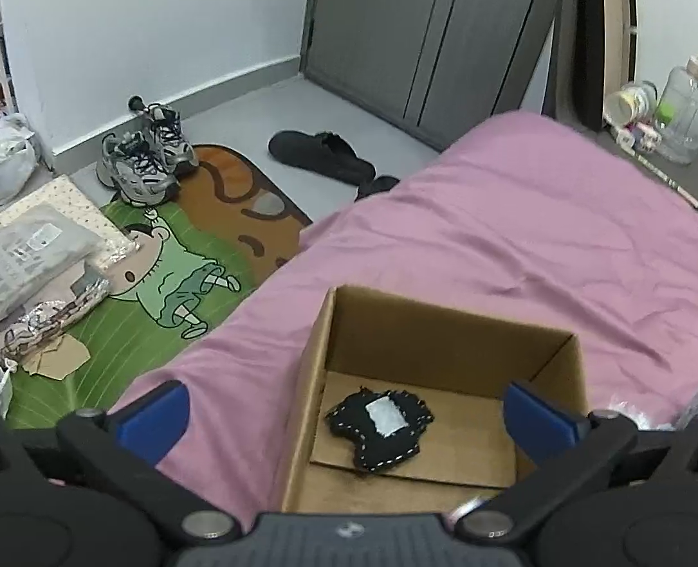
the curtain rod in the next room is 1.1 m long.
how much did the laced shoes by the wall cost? i can't tell what the shoes cost from a photo.
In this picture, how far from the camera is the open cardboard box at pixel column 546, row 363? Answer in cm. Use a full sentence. Relative to the camera, the open cardboard box at pixel column 546, row 363 sits at a depth of 28.9 cm.
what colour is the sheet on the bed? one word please pink
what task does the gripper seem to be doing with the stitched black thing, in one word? picking
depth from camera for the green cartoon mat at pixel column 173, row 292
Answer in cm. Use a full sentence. The camera depth at the green cartoon mat at pixel column 173, row 292 is 89.2 cm.
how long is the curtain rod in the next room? the curtain rod is 1.1 m long.
